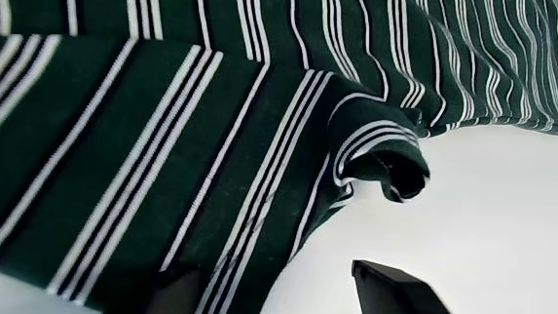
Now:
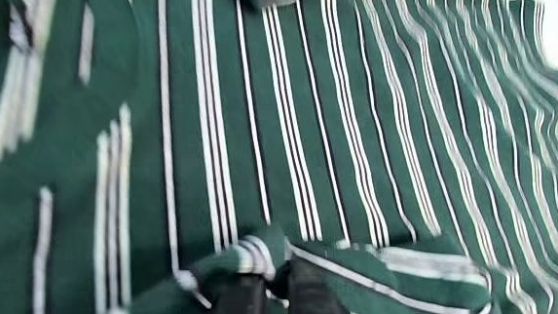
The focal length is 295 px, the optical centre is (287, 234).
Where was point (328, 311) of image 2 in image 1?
on the gripper
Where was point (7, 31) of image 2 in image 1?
out of view
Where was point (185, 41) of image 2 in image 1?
out of view
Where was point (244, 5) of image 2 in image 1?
out of view
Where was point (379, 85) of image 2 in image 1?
out of view
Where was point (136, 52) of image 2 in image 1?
out of view
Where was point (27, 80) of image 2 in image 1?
out of view
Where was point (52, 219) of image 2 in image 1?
out of view
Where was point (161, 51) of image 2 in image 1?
out of view
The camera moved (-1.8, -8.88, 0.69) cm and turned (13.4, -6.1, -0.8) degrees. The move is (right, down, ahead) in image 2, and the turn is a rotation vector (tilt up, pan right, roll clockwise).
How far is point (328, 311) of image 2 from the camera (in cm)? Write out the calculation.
Match in image 1: it moves with the camera, so can't triangulate
Depth ≈ 7.0 cm
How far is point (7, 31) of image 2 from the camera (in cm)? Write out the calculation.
Match in image 1: out of view, so can't triangulate
Depth ≈ 10.8 cm
